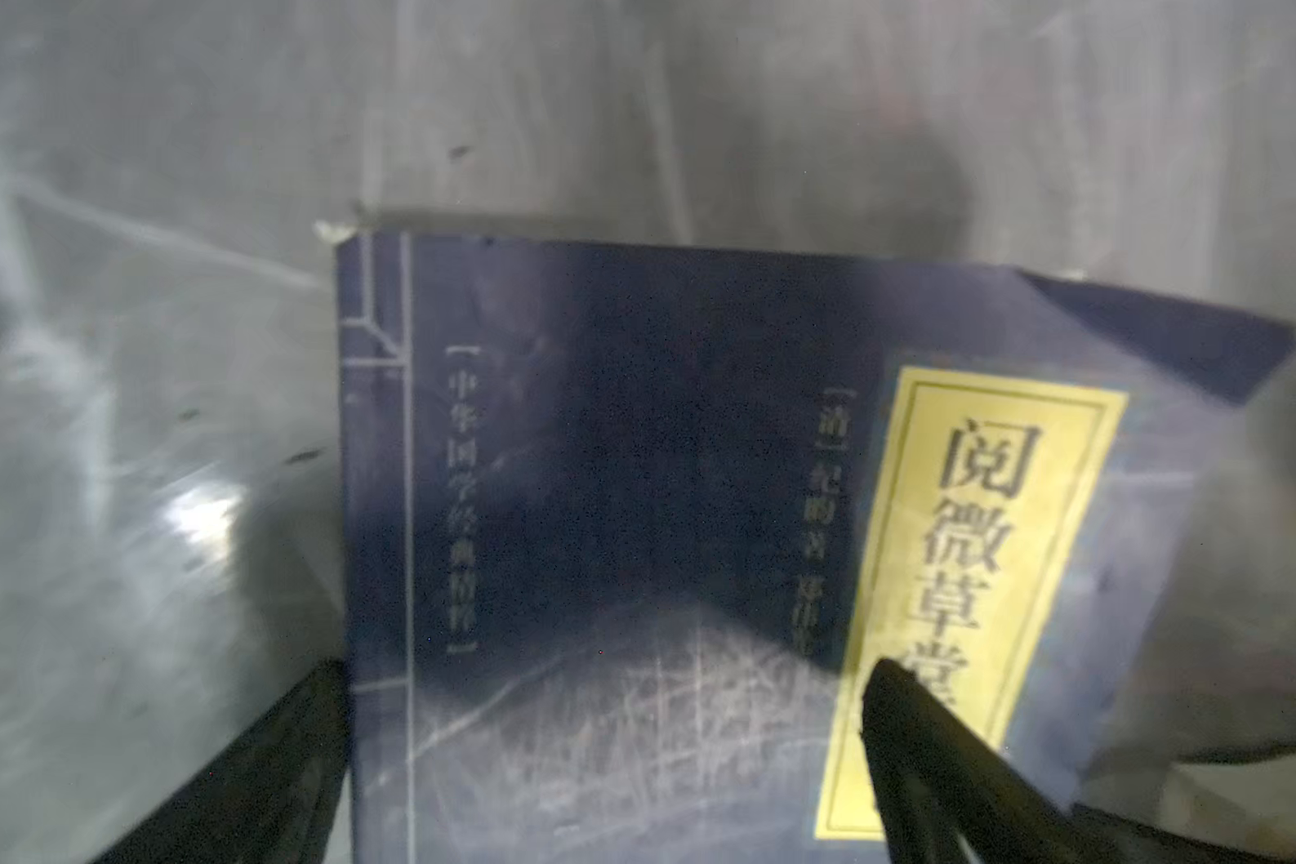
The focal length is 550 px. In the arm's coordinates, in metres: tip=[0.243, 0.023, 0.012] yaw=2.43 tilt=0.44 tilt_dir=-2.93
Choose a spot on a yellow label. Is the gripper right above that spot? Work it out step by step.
Yellow label: pixel (988, 530)
Where the gripper would land: (608, 697)
Gap right in the image ≈ 0.058 m
Gap up in the image ≈ 0.029 m
Image right, in the arm's axes = (cos(yaw), sin(yaw)) = (cos(2.43), sin(2.43)) = (-0.757, 0.653)
Image up, in the arm's axes = (-sin(yaw), cos(yaw)) = (-0.653, -0.757)
Move = gap right × image right + gap up × image up = 0.058 × (-0.757, 0.653) + 0.029 × (-0.653, -0.757) = (-0.063, 0.016) m
Goal = tip + move = (0.243, 0.023) + (-0.063, 0.016) = (0.180, 0.039) m
Distance to move = √((-0.063)² + 0.016²) = 0.065 m
Lined up (within 0.02 m)? 0.065 ≥ 0.02, so no
